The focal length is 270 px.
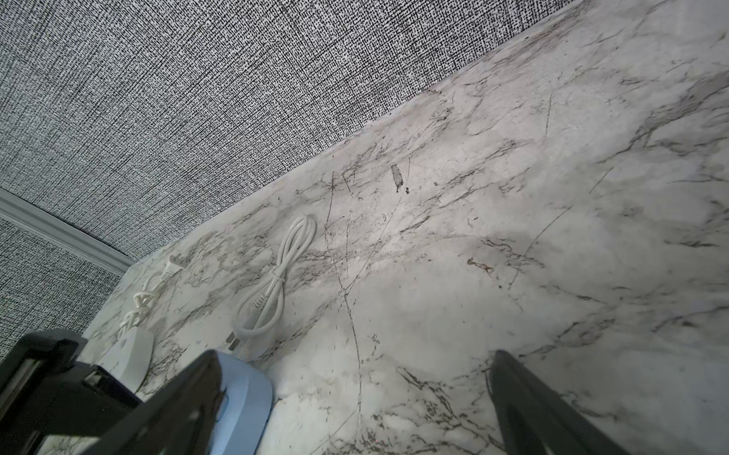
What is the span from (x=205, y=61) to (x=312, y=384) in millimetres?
459

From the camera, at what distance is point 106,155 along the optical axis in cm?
53.9

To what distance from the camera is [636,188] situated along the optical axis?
0.167 meters

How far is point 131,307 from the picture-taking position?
1.798 ft

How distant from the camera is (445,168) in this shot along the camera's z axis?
0.268 m

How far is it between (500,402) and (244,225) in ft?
1.475

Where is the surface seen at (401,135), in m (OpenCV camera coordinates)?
(0.047, -0.111, 0.346)

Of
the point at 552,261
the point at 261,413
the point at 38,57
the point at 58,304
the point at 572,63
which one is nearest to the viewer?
the point at 552,261

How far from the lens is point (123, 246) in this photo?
0.742 m

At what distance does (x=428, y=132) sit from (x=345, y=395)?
264 millimetres

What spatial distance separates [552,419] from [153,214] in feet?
2.658

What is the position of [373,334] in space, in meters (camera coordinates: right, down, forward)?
(0.006, 0.075, 0.211)

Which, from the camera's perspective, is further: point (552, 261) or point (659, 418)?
point (552, 261)

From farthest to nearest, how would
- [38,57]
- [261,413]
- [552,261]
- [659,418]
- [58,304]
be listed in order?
[58,304] → [38,57] → [261,413] → [552,261] → [659,418]

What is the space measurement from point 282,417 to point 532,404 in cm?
19.7

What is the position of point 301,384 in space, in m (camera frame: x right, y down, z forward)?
(-0.050, 0.116, 0.222)

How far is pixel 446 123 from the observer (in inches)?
12.14

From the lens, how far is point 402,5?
0.350 meters

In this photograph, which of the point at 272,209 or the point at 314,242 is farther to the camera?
the point at 272,209

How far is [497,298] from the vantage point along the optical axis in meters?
0.177

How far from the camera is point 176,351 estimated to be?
13.98 inches

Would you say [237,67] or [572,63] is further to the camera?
[237,67]

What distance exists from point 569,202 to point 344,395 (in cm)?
19.6
